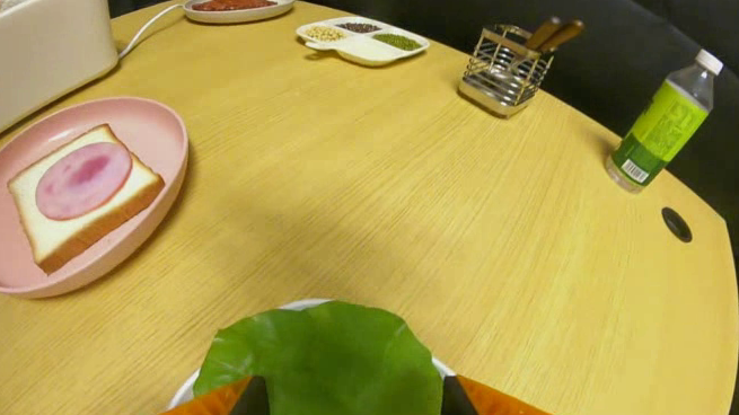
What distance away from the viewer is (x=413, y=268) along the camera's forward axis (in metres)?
0.23

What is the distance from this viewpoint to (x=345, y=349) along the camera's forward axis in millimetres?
158

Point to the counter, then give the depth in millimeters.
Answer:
[423, 201], 268 millimeters

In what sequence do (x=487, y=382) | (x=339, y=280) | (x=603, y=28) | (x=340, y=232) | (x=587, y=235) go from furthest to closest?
(x=603, y=28) → (x=587, y=235) → (x=340, y=232) → (x=339, y=280) → (x=487, y=382)

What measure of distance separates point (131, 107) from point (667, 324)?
49.0cm

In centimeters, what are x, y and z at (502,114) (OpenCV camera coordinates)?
(14.6, -12.0, 37.9)

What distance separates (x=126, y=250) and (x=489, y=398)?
0.686 feet

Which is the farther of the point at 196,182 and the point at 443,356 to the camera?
the point at 196,182

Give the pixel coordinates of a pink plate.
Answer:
(0, 252)

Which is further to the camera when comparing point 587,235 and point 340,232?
point 587,235

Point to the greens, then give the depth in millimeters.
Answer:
[339,409], 137 millimeters

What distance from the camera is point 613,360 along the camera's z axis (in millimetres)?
191

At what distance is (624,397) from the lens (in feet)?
0.56

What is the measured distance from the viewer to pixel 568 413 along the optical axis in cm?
16.4

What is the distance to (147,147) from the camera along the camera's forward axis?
0.25 m

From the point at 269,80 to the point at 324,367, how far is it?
0.34 metres

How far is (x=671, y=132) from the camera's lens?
0.908 ft

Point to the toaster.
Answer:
(23, 60)

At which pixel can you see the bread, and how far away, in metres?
(82, 195), 0.191 metres

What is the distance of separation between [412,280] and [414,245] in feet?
0.10

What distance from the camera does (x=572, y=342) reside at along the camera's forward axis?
7.87 inches

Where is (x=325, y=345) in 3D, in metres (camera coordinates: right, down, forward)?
(-0.020, 0.072, 0.158)
